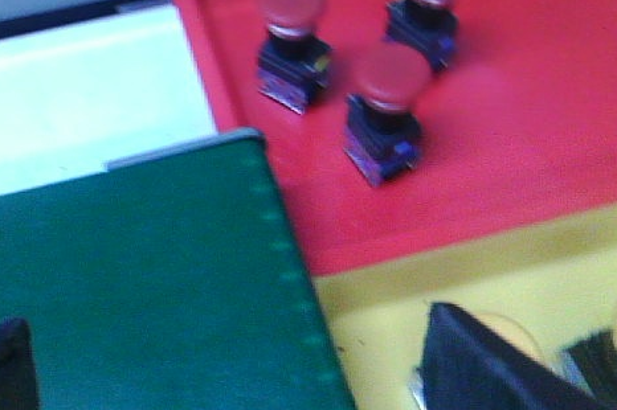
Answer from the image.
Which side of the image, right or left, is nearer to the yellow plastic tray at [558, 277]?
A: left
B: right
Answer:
B
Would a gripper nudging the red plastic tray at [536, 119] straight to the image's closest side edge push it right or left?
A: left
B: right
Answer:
B
